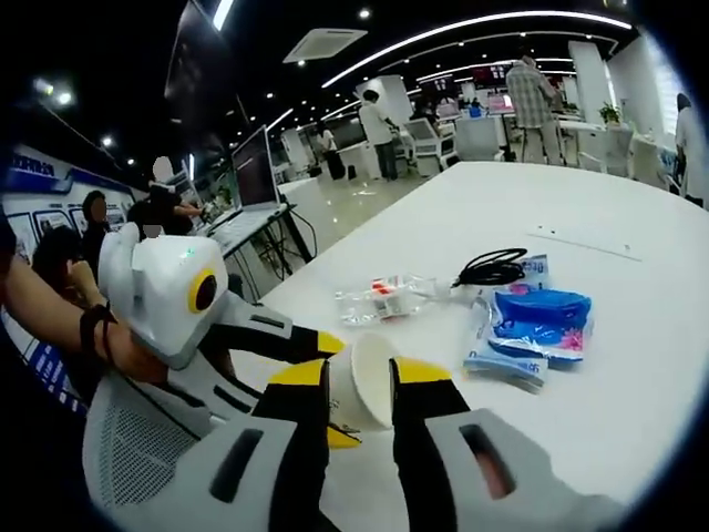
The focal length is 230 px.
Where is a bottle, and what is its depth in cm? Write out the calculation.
Location: (397, 296)
Opposite edges: (389, 277), (398, 316)
Span in the image = √((398 − 389)² + (316 − 277)²) = 40 px
True span ≈ 5.8 cm
Distance = focal length × true span ÷ span in the image = 230 × 5.8 ÷ 40 = 33.4 cm
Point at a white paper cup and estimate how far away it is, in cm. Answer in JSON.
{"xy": [360, 376], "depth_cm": 12.0}
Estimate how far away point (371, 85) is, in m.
4.569
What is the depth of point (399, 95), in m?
4.600
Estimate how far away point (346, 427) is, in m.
0.119
